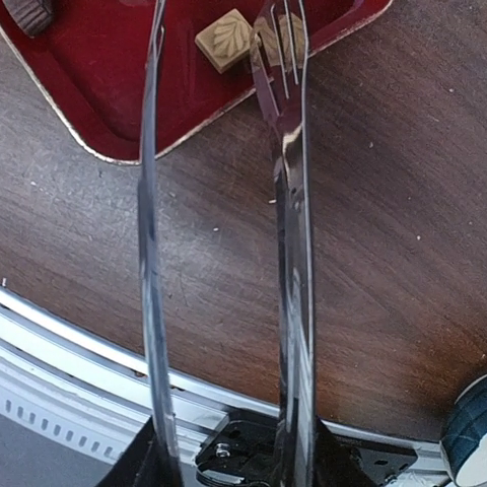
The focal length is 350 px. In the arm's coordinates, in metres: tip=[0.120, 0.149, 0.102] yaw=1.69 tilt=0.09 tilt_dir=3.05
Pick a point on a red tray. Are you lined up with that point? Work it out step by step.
Red tray: pixel (86, 61)
Going straight down, the gripper lands at: (229, 285)
Offset right in the picture: about -0.065 m
Offset up in the picture: about 0.119 m
Picture right, in the arm's axes = (cos(yaw), sin(yaw)) = (cos(1.69), sin(1.69)) = (-0.119, 0.993)
Picture up, in the arm's axes = (-sin(yaw), cos(yaw)) = (-0.993, -0.119)
Move = offset right * picture right + offset up * picture up = -0.065 * (-0.119, 0.993) + 0.119 * (-0.993, -0.119) = (-0.110, -0.079) m
New position = tip + move = (0.120, 0.149) + (-0.110, -0.079) = (0.010, 0.070) m
Distance to move = sqrt((-0.110)^2 + (-0.079)^2) = 0.135 m
Lined up (within 0.02 m)? 0.135 >= 0.02, so no
